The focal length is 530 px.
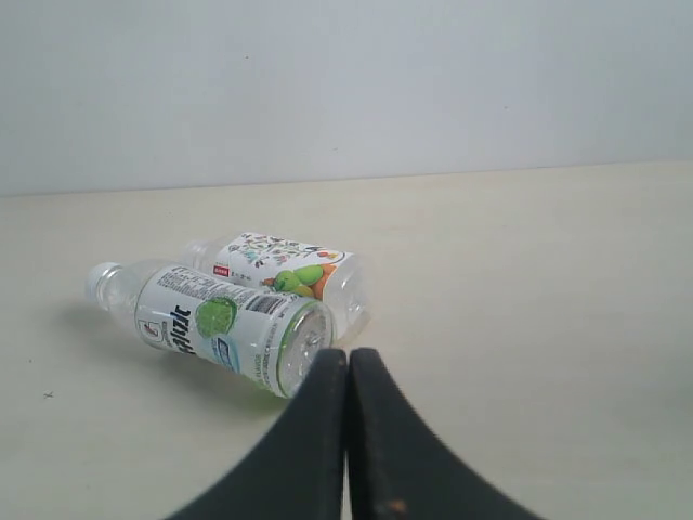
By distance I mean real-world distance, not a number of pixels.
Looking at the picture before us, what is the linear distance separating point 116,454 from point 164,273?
0.413 feet

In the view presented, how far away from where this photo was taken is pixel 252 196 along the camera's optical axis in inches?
26.45

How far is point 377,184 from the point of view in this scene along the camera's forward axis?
0.66 meters

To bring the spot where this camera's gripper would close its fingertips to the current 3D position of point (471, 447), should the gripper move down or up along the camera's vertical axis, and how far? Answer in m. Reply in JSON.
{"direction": "down", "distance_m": 0.098}

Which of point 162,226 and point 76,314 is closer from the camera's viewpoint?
point 76,314

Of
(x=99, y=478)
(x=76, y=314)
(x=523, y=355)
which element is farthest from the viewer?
(x=76, y=314)

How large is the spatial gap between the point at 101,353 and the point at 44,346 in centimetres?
5.7

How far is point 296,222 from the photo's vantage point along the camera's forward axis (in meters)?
0.60

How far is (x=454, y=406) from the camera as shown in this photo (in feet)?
1.20

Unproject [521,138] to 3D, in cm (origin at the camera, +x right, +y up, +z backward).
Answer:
(20.9, 11.9, -63.5)

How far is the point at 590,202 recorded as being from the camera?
0.57 meters

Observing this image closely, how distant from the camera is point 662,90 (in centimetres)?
58.9

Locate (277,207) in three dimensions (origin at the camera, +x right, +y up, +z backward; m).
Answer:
(-0.081, 0.038, -0.639)

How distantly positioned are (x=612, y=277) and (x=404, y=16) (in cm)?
33.6

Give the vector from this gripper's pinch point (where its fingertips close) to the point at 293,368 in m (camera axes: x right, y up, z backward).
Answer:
(-0.033, -0.046, -0.208)

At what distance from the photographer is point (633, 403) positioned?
0.36 meters

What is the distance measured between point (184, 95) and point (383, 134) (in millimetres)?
246

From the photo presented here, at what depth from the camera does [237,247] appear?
441 mm

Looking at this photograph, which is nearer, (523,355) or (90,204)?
(523,355)

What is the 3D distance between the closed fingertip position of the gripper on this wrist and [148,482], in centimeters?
28.4

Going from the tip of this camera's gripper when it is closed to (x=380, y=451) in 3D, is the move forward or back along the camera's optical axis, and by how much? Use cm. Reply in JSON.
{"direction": "back", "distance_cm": 4.3}

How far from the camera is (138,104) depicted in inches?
26.03

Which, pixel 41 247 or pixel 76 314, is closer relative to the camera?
pixel 76 314

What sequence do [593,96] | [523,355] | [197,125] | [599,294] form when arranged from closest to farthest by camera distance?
[523,355], [599,294], [593,96], [197,125]

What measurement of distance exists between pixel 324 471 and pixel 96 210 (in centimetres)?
68.9

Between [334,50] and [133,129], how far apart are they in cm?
27.7

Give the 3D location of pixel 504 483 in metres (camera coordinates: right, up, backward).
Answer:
(0.093, -0.144, -0.317)
